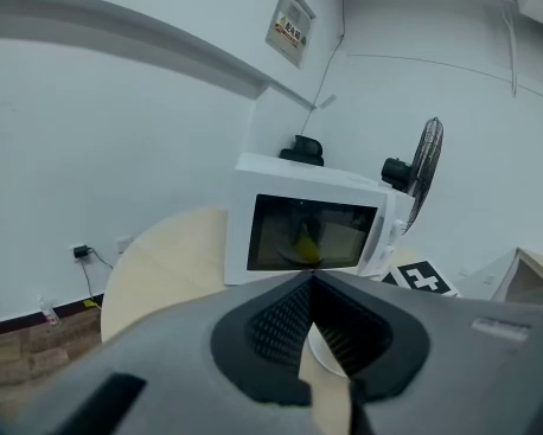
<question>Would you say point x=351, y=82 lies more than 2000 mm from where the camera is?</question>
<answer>No.</answer>
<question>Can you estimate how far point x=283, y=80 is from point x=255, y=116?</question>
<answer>35.1 cm.</answer>
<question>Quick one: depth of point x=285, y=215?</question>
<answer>32.8 cm.</answer>
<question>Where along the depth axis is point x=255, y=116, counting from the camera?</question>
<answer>119.5 cm.</answer>
